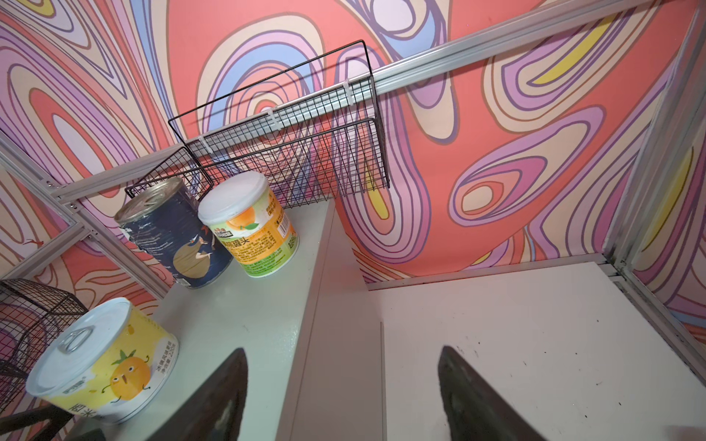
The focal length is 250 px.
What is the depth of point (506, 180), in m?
0.48
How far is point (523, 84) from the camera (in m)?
0.39
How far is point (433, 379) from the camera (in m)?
0.46
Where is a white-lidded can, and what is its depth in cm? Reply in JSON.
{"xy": [101, 369], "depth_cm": 18.6}
